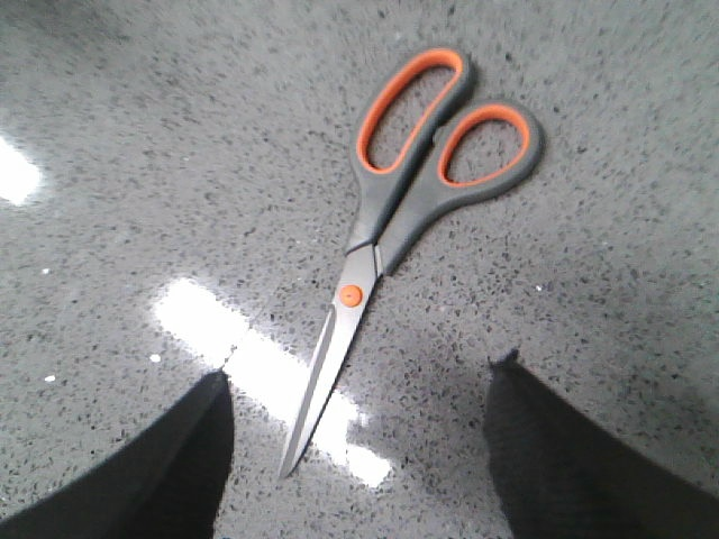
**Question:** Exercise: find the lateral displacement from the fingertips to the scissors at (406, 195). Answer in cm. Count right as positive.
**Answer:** 2.0

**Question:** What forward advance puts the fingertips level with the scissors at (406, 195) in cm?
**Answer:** 13.6

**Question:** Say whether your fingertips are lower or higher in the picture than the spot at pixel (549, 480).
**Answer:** higher

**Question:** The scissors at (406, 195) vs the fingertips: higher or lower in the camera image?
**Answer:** higher

